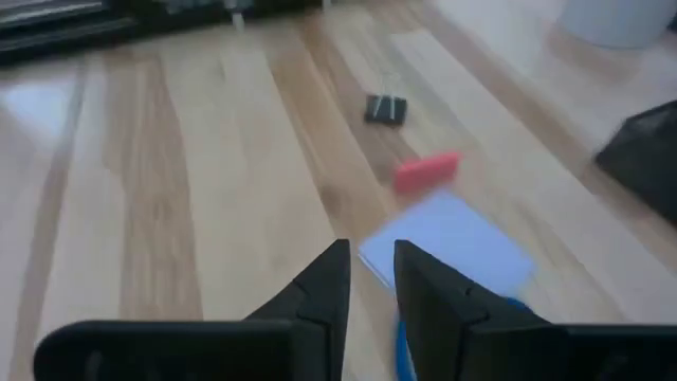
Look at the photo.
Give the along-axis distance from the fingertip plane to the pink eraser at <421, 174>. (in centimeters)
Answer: 12.9 centimeters
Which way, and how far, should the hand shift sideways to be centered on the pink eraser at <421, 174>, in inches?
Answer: right 1.8 inches
